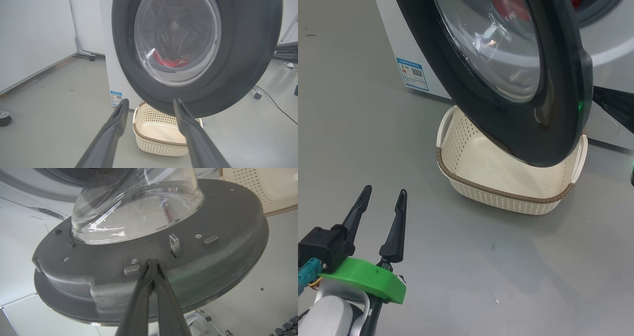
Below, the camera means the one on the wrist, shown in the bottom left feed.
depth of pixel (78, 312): 0.12 m
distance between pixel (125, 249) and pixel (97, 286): 0.05 m
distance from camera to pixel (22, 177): 0.19 m
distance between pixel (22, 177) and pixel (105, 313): 0.28 m
